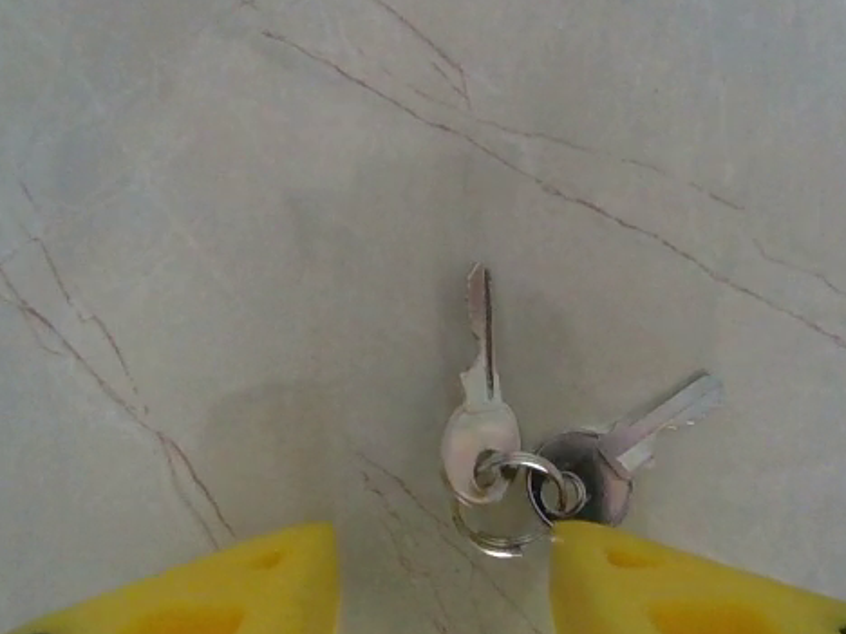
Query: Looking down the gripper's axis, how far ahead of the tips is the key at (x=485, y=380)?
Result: 1.2cm.
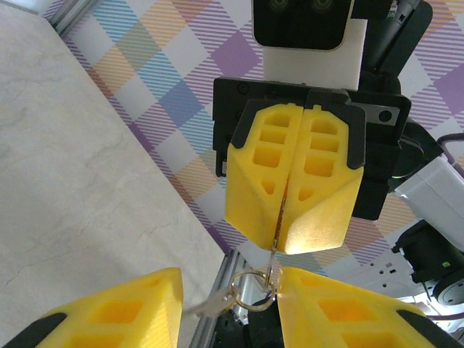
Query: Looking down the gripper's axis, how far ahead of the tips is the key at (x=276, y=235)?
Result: 0.6cm.
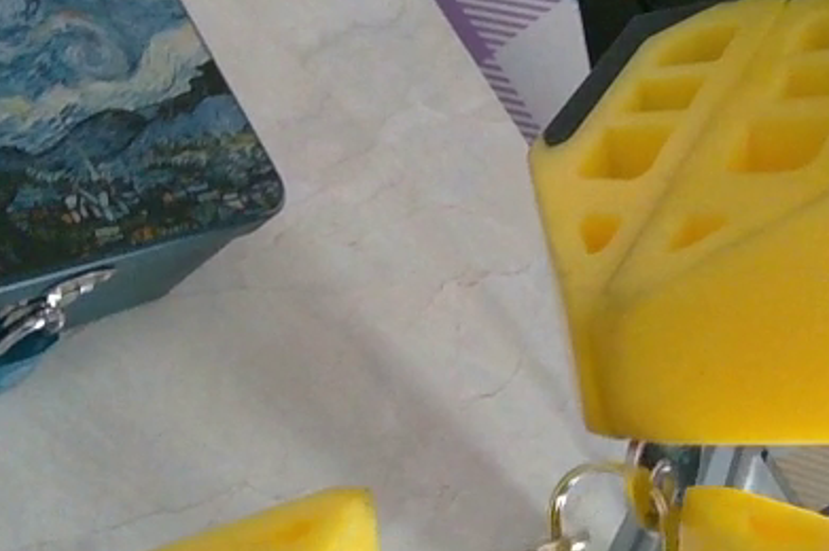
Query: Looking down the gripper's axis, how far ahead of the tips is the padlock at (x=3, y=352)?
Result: 13.5cm.
